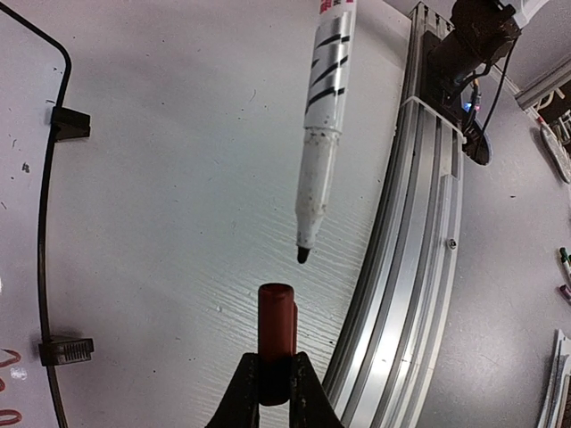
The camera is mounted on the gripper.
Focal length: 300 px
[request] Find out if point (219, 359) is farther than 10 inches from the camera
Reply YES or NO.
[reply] NO
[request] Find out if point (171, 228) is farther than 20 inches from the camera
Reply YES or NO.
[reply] NO
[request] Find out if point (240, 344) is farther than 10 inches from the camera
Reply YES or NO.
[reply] NO
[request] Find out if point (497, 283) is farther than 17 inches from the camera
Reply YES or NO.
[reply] NO
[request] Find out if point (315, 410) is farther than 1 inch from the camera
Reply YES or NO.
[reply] YES
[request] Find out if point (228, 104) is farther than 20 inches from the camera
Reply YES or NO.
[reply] NO
